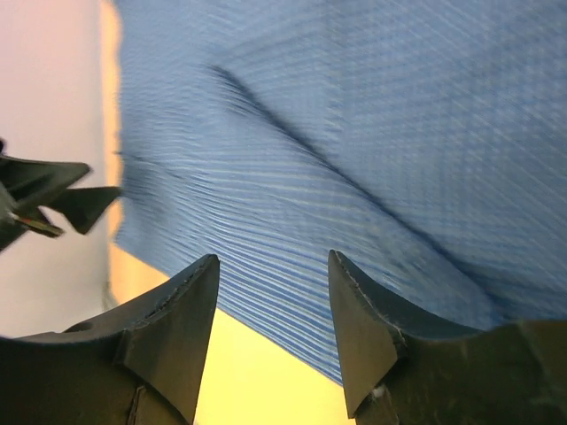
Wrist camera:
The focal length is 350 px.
The spot at pixel (179,323) is at a depth of 9.2 cm.
Measured in 3D, the distance from the spot at pixel (33,304) to the spot at pixel (99,250) is 16.5 cm.
From where the picture was taken, the spot at pixel (99,250) is about 77.5 cm away.
The spot at pixel (238,65) and the spot at pixel (546,266) are 25.8 cm apart.
The distance between the lens and the spot at pixel (89,347) is 5.1 cm.
